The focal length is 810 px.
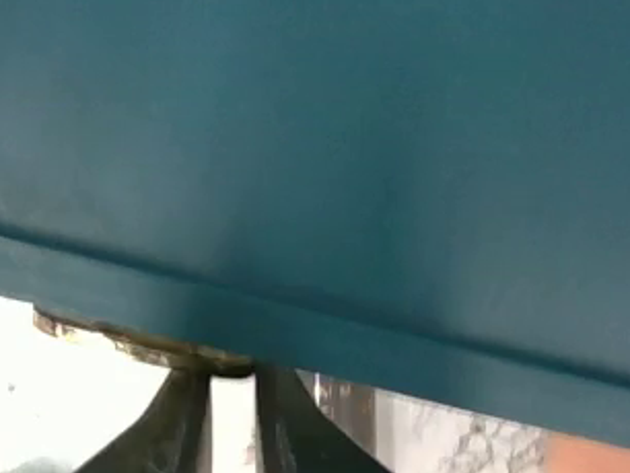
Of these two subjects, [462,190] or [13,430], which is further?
[13,430]

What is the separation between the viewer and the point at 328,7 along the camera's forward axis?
0.338 ft

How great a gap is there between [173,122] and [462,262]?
0.04 m

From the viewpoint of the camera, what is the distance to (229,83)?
4.07 inches

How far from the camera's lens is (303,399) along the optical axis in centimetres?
11.4

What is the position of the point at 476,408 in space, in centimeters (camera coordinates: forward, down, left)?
(10.7, 2.3, -2.1)

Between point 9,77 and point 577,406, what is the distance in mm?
85

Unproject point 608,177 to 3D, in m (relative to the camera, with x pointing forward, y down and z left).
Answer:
(0.106, -0.007, -0.037)

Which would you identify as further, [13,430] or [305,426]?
[13,430]

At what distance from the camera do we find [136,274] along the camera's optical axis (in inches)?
4.09

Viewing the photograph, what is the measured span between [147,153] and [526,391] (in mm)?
58

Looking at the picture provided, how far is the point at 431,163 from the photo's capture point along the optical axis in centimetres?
10.5

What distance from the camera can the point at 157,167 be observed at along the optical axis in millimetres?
104

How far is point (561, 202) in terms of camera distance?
0.11m

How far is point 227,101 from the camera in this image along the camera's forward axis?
0.10 meters

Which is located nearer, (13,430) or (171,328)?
(171,328)

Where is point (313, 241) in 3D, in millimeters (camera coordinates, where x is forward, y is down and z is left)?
(105, 1, 0)

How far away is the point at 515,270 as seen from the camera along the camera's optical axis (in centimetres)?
10.6

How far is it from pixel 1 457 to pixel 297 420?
19.9 cm

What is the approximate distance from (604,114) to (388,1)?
0.03 m

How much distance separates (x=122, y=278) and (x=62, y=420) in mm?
181
